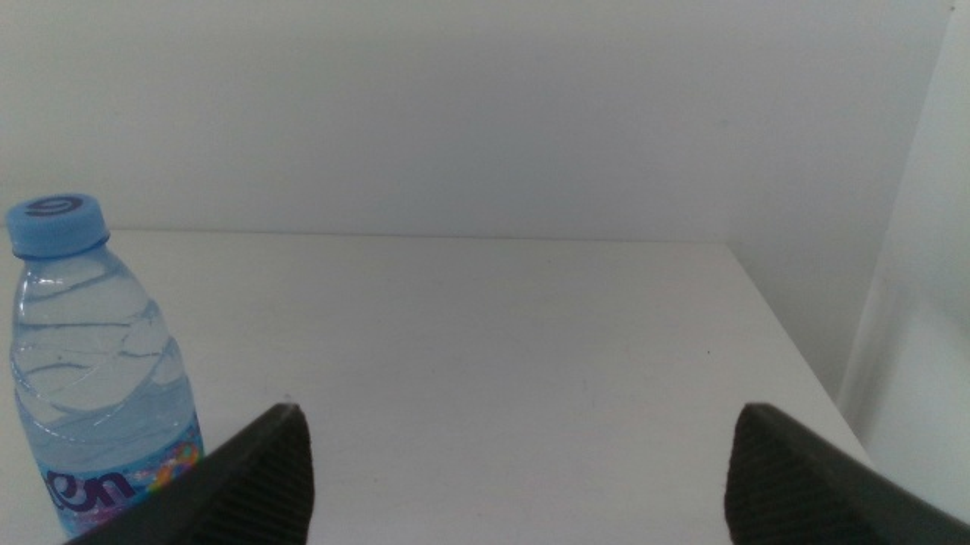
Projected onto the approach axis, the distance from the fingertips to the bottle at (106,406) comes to 134 mm.
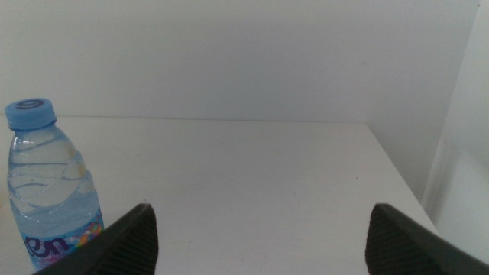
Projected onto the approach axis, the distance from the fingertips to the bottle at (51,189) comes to 137 mm.
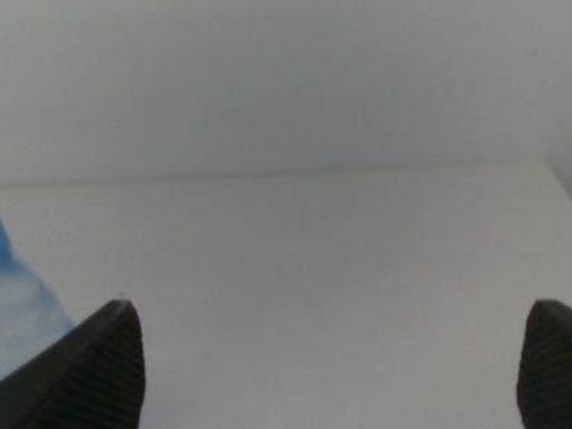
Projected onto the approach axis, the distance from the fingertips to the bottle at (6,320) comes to 143 mm.
